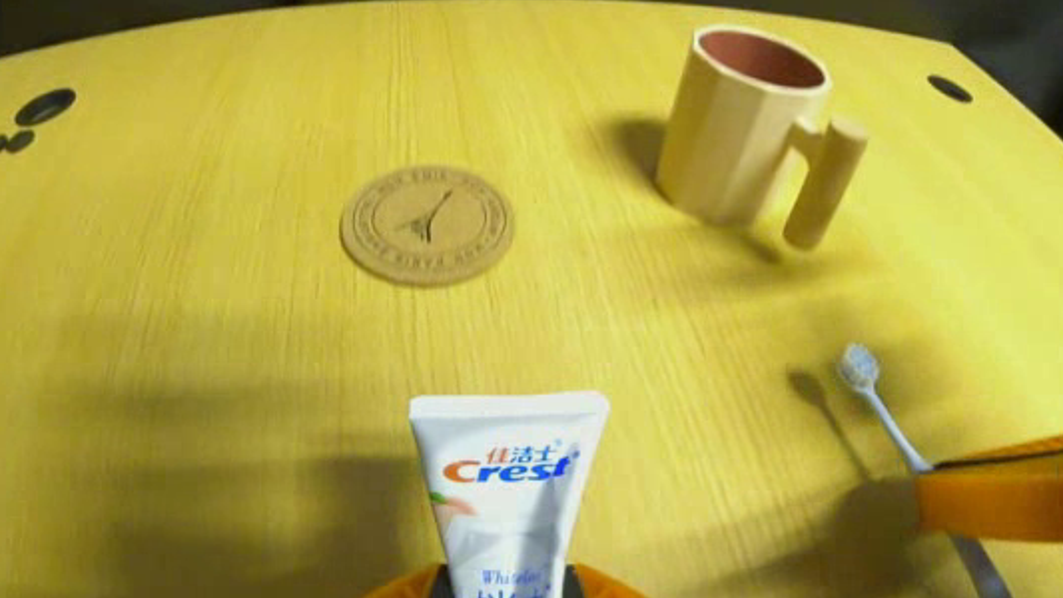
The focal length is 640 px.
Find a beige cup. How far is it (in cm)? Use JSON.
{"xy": [736, 130], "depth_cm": 29.1}
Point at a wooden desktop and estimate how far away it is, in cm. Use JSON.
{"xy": [138, 403], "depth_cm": 23.7}
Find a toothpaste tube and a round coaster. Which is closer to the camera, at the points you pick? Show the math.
Toothpaste tube: at (505, 563), depth ≈ 13.0 cm
Round coaster: at (425, 226), depth ≈ 31.8 cm
Depths: 13.0 < 31.8
Answer: toothpaste tube
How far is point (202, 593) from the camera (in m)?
0.189
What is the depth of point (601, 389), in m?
0.266
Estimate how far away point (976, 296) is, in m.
0.332
